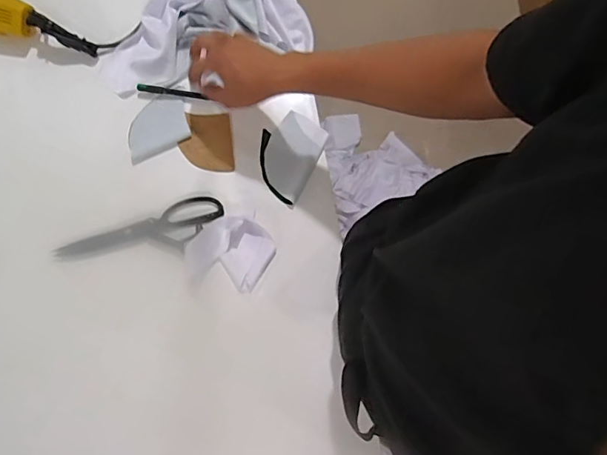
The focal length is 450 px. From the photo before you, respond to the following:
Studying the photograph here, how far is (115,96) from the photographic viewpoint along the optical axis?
2.098ft

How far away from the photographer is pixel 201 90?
0.632 metres

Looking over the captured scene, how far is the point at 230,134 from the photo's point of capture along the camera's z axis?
0.639 m

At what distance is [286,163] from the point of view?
628 mm

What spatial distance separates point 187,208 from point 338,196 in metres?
0.854

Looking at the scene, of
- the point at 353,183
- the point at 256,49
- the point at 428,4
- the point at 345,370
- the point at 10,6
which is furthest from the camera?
the point at 428,4

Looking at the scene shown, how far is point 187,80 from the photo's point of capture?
643 mm

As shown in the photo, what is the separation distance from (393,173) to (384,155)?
7.2cm

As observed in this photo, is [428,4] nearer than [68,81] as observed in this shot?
No

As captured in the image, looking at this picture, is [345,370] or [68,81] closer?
[345,370]

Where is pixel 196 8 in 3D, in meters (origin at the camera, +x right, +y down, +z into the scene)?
(-0.157, -0.320, 0.647)

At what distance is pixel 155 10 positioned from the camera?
649 millimetres

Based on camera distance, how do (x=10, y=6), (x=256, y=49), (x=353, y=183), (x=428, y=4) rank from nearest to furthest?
(x=256, y=49) < (x=10, y=6) < (x=353, y=183) < (x=428, y=4)

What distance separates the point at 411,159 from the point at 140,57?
105.9 centimetres

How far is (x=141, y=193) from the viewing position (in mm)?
601

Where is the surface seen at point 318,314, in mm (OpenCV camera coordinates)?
(18, 112, 584)

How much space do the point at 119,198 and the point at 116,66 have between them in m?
0.201

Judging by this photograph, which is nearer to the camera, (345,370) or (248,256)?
(345,370)

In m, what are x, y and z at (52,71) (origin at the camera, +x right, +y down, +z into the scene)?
(-0.374, -0.233, 0.645)

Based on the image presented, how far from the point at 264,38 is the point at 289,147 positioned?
0.562 feet

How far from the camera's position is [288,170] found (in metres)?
0.625

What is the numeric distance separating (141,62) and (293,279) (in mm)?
379

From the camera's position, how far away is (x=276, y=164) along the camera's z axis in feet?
2.057
